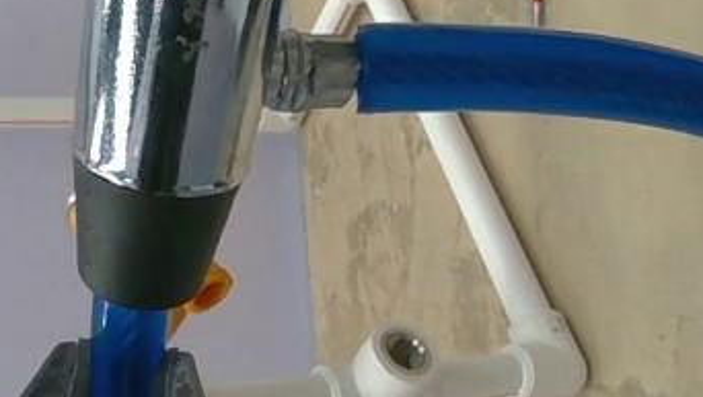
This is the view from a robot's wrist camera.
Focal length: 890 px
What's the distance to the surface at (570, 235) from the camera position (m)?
around 0.570 m
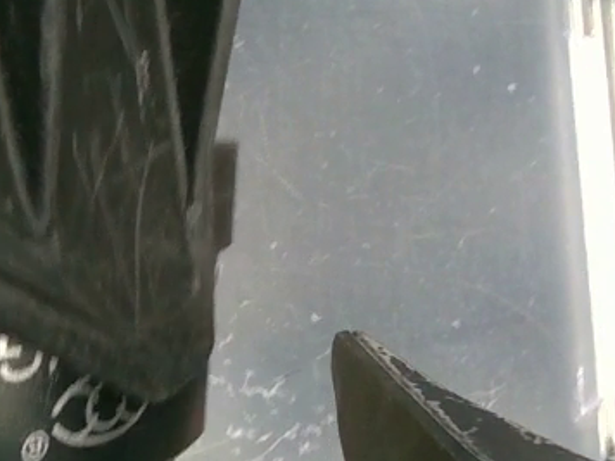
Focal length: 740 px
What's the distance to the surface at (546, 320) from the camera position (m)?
around 0.587 m
